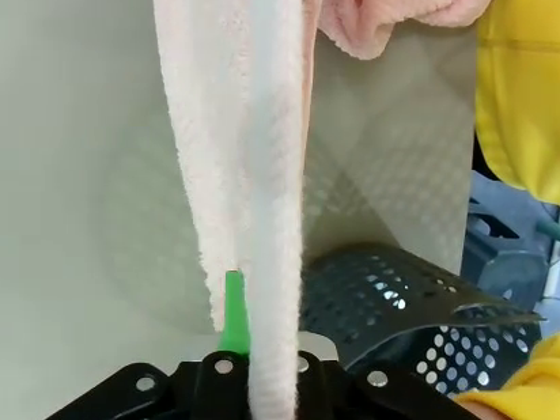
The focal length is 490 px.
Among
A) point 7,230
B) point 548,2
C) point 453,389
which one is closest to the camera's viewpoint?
point 548,2

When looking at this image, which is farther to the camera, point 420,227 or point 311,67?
point 420,227

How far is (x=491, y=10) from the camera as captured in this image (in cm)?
47.1

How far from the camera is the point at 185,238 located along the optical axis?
1.590ft

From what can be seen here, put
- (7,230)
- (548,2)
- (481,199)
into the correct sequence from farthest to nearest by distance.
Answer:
(481,199) > (7,230) > (548,2)

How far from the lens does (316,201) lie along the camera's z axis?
1.673 feet

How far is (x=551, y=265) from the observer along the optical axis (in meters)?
1.818

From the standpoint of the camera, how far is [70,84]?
1.357ft

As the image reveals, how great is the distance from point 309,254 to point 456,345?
20.2 centimetres

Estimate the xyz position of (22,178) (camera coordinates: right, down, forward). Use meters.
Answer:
(-0.247, -0.028, 0.427)

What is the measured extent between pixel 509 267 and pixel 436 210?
839 millimetres

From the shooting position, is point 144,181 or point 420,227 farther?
point 420,227

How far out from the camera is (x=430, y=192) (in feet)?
1.779

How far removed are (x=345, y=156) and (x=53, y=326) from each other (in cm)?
36.0

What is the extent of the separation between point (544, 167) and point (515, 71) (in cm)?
11.2

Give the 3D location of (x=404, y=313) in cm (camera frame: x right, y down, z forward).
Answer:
(9.3, 7.7, 35.5)

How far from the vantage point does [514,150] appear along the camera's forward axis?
517mm

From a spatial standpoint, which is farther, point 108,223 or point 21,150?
point 108,223

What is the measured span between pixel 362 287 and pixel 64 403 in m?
0.370

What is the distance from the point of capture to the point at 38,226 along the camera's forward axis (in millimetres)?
445

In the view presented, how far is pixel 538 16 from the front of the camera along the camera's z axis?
40.5 centimetres

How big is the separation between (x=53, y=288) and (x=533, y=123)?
1.718ft

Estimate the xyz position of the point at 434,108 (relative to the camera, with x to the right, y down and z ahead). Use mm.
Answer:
(170, -109, 513)
